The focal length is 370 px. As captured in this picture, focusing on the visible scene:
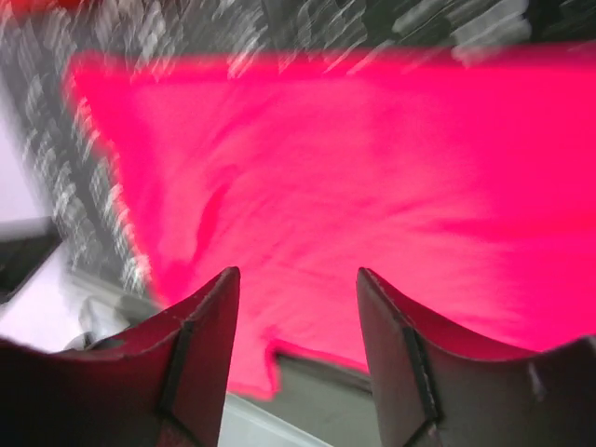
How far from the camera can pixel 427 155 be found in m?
0.256

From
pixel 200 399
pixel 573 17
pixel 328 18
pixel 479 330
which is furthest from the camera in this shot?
pixel 479 330

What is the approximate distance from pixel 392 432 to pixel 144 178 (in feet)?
1.412

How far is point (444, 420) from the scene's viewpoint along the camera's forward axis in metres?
0.063

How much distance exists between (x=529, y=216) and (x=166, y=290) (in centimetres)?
47.1

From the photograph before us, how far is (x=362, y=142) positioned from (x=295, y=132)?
6.1cm

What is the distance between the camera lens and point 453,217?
0.263 m

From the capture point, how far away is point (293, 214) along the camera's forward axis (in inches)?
13.69

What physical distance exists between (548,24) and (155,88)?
338 millimetres

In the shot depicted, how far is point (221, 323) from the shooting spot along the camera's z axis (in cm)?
11.3

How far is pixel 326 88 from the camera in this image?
0.279 metres

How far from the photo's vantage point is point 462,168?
0.247m

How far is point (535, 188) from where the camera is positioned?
228mm

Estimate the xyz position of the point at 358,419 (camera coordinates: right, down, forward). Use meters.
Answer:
(0.064, 0.219, 0.414)

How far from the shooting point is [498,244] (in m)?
0.253

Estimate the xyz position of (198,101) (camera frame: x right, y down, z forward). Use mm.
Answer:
(-99, -122, 351)

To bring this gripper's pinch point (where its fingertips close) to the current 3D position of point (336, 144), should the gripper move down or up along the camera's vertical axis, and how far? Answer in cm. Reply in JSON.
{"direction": "up", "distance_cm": 8.5}

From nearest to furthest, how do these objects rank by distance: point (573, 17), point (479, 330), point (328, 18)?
point (573, 17), point (328, 18), point (479, 330)

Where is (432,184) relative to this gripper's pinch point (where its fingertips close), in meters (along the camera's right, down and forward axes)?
(0.096, -0.050, 0.113)

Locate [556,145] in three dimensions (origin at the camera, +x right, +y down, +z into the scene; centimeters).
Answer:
(15.1, -4.9, 21.4)

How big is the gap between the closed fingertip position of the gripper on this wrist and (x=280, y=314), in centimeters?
28.0

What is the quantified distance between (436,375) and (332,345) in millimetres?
341

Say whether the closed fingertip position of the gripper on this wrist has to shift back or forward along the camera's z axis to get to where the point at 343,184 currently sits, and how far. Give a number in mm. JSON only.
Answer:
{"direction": "forward", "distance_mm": 154}

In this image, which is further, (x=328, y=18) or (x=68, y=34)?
(x=68, y=34)

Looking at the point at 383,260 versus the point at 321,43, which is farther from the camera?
the point at 383,260
